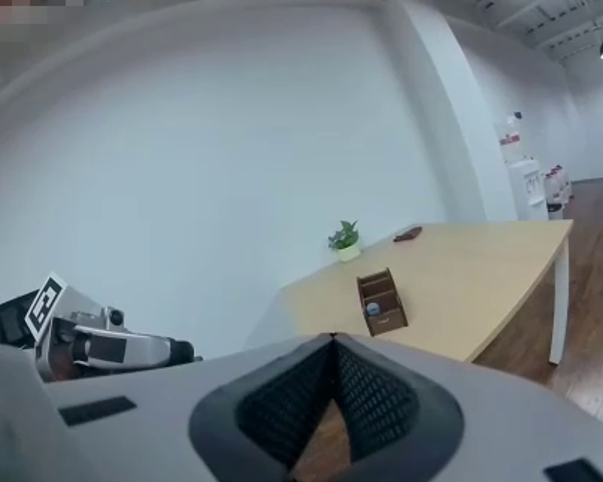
The spot at column 469, row 320 or the brown wooden organizer box: which one is farther away from the camera? Not visible? Then just say n/a.
=> the brown wooden organizer box
